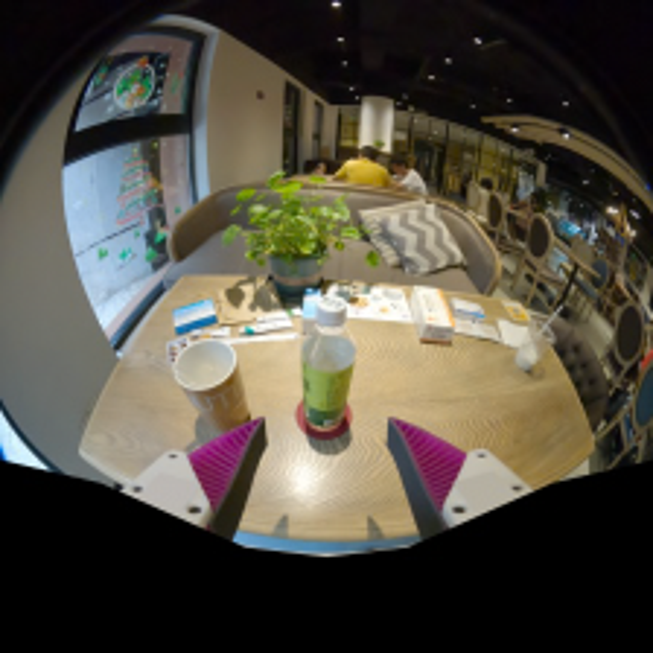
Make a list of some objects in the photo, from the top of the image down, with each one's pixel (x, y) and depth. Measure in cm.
grey chevron pillow: [371, 220]; 135.3 cm
chair: [497, 220]; 233.1 cm
green potted plant: [292, 231]; 51.0 cm
grey chevron pillow: [424, 243]; 124.5 cm
grey sofa: [196, 246]; 128.9 cm
white orange box: [432, 316]; 52.9 cm
clear plastic cup: [537, 339]; 42.9 cm
plastic bottle: [330, 354]; 27.5 cm
paper cup: [208, 374]; 33.9 cm
red coaster: [345, 424]; 37.8 cm

